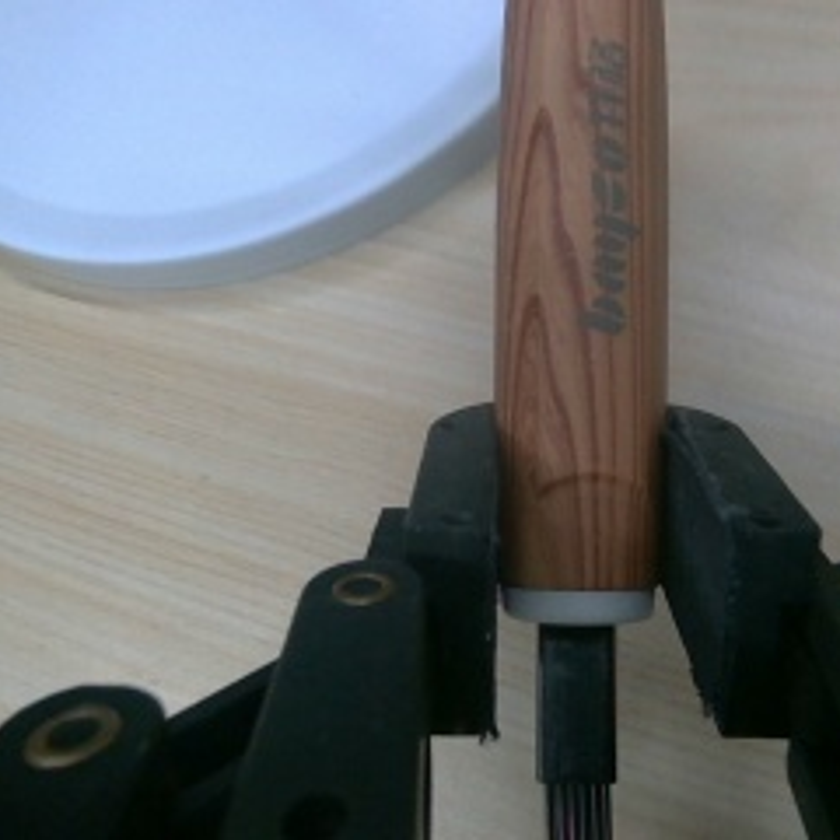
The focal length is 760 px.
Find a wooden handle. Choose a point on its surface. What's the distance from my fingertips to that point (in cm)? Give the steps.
Where the fingertips would meet: pixel (573, 463), depth ~ 11.2 cm
Wooden handle: pixel (582, 176), depth ~ 8.2 cm
Forward = object depth - fingertip depth = 8.2 - 11.2 = -3.0 cm
Right of the fingertips ~ -0.1 cm
Down from the fingertips ~ -3.3 cm
Total distance = sqrt(forward**2 + right**2 + down**2) = sqrt((-3.0)**2 + (-0.1)**2 + (-3.3)**2) = 4.5 cm
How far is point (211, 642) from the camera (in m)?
0.151
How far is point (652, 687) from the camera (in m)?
0.135
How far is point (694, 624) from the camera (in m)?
0.079
